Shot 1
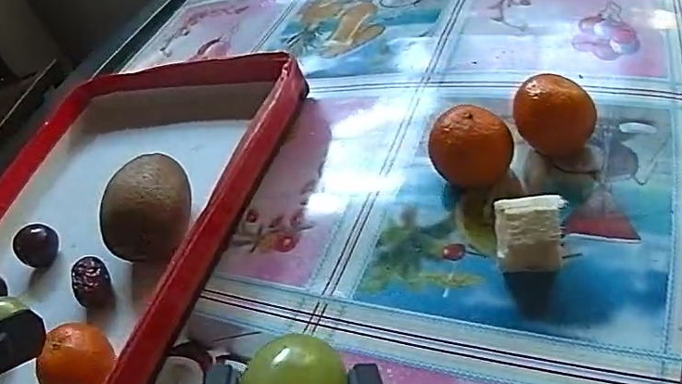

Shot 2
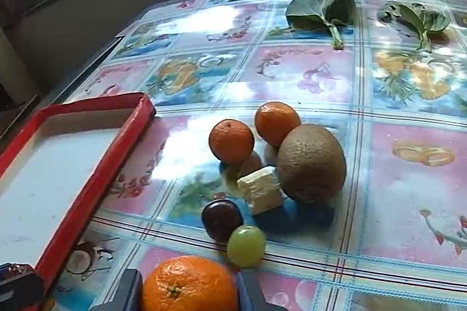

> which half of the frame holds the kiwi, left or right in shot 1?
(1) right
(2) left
(2)
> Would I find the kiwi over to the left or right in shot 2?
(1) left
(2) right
(2)
